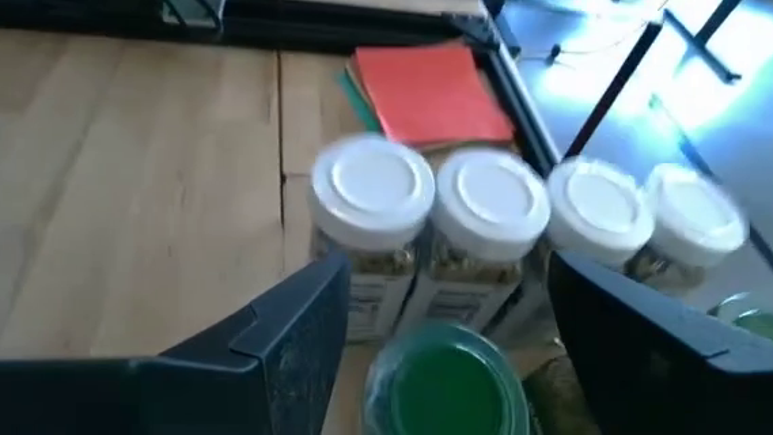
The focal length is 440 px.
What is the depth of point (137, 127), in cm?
34.5
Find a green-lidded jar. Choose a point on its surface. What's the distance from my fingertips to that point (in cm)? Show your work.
Where the fingertips would meet: at (452, 267), depth ≈ 10.9 cm
Green-lidded jar: at (443, 382), depth ≈ 11.8 cm
Ahead = object depth - fingertip depth = 11.8 - 10.9 = 0.9 cm
Right of the fingertips ≈ -0.2 cm
Down from the fingertips ≈ 3.2 cm
Distance = sqrt(ahead^2 + right^2 + down^2) = sqrt(0.9^2 + (-0.2)^2 + 3.2^2) = 3.3 cm
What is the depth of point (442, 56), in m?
0.463
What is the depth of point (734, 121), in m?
2.103
